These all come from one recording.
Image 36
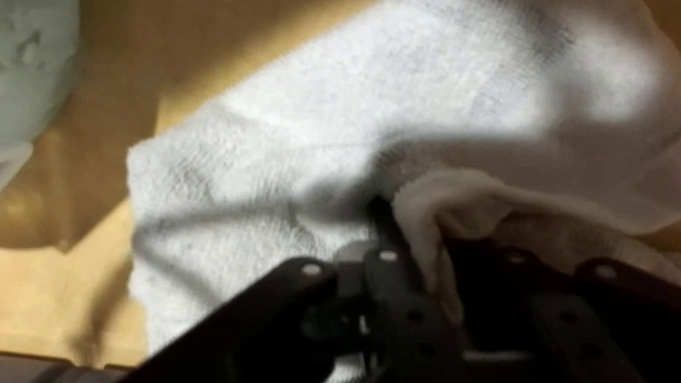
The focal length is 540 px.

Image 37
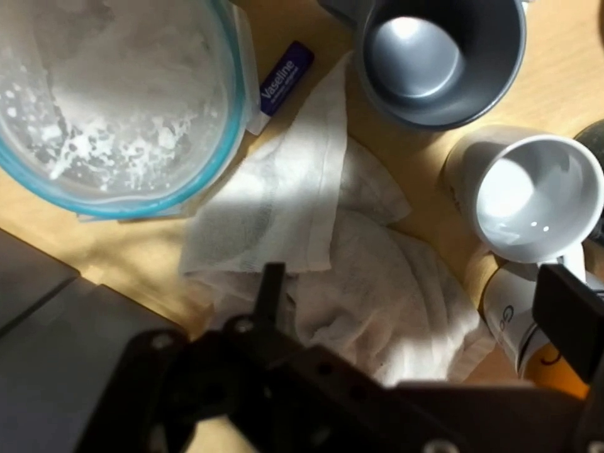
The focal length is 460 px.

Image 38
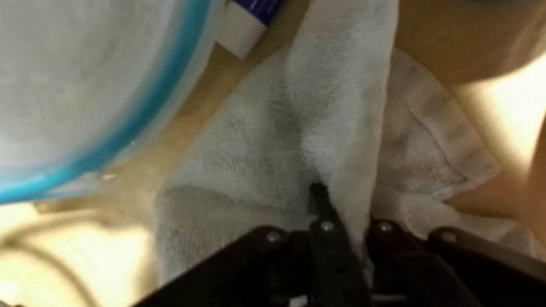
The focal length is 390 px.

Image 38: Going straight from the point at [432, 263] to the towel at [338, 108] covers 7.0 centimetres.
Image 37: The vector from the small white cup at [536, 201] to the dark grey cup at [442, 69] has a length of 11.6 centimetres.
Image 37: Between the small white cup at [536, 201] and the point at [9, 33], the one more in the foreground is the point at [9, 33].
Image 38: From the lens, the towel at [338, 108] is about 15.1 centimetres away.
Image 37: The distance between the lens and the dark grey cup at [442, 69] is 31.7 centimetres.
